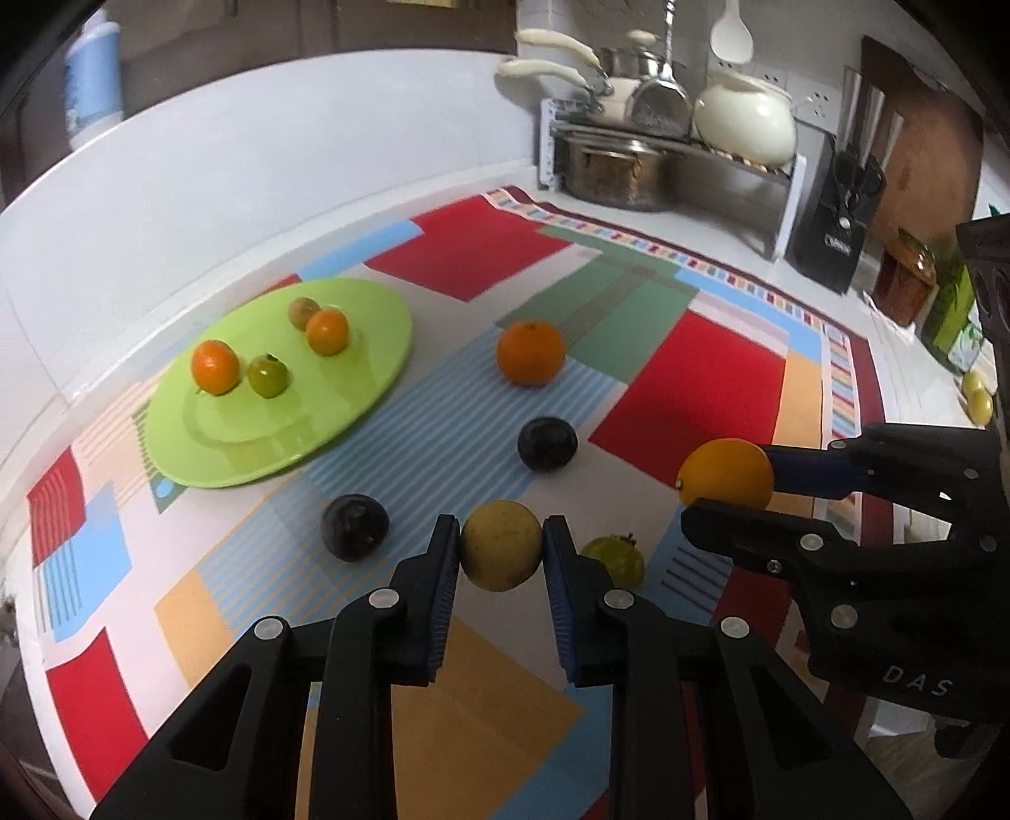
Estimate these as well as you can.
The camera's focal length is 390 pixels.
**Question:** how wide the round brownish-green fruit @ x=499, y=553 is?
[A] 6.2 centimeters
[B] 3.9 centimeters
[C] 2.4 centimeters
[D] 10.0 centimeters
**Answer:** C

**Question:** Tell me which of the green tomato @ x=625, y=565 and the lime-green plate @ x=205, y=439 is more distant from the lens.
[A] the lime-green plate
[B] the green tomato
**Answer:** A

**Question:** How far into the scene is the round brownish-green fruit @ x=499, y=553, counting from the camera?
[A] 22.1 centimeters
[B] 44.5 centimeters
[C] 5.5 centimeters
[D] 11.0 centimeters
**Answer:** D

